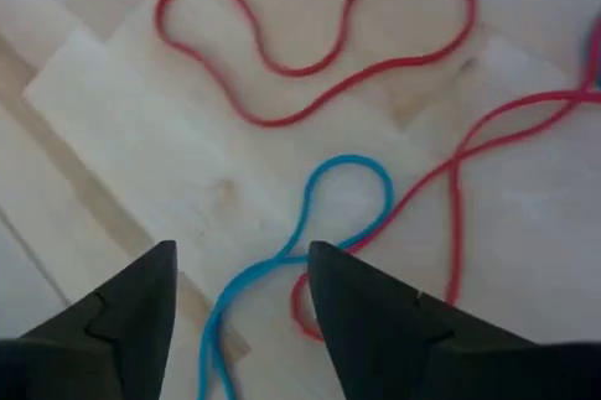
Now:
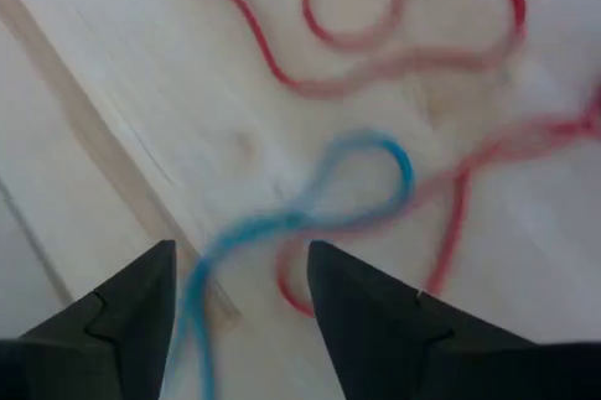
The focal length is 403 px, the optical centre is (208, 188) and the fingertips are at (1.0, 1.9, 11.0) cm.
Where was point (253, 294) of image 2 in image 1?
[263, 329]
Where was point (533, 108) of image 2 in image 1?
[511, 88]
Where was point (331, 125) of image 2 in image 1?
[305, 153]
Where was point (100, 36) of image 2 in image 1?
[95, 120]
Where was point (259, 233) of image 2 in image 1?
[259, 272]
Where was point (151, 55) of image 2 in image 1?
[137, 126]
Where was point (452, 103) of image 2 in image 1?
[421, 103]
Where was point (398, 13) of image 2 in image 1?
[348, 29]
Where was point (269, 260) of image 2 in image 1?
[274, 296]
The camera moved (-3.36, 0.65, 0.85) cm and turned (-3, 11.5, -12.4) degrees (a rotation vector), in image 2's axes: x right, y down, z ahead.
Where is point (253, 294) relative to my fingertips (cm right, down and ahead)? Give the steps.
Same point in image 1: (263, 329)
Lens distortion: small
With the camera's turn undone = (263, 329) rotated by (3, -11.5, 12.4) degrees = (153, 306)
Parallax in x = 153 - 253 = -100 px
Pixels from centre = 153 - 208 = -55 px
Depth = (focal length × move right - pixels from centre × move ahead) / parallax = (403 × (-3.36) - (-55) × 0.85) / (-100) = (-1354.08 - (-46.75)) / (-100) = -1307.33 / (-100) = 13.1 cm
Right of the camera = (x - centre x) × depth / focal length = (253 - 208) × 13.1 / 403 = 1.5 cm
Down from the camera = (y - centre y) × depth / focal length = (294 - 188) × 13.1 / 403 = 3.4 cm
From the fingertips = (right, down, depth) - fingertips = (1.5, 3.4, 13.1) - (1.0, 1.9, 11.0) = (0.5, 1.5, 2.1) cm
Between the fingers? no
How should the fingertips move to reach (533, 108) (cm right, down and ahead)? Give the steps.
Same point in image 1: (511, 88)
Lens distortion: small
With the camera's turn undone = (511, 88) rotated by (3, -11.5, 12.4) degrees = (416, 131)
Parallax in x = 416 - 533 = -117 px
Pixels from centre = 416 - 208 = 208 px
Depth = (focal length × move right - pixels from centre × move ahead) / parallax = (403 × (-3.36) - 208 × 0.85) / (-117) = (-1354.08 - 176.8) / (-117) = -1530.88 / (-117) = 13.1 cm
Right of the camera = (x - centre x) × depth / focal length = (533 - 208) × 13.1 / 403 = 10.6 cm
Down from the camera = (y - centre y) × depth / focal length = (108 - 188) × 13.1 / 403 = -2.6 cm
From the fingertips = (right, down, depth) - fingertips = (10.6, -2.6, 13.1) - (1.0, 1.9, 11.0) = (9.6, -4.5, 2.1) cm
Between the fingers? no
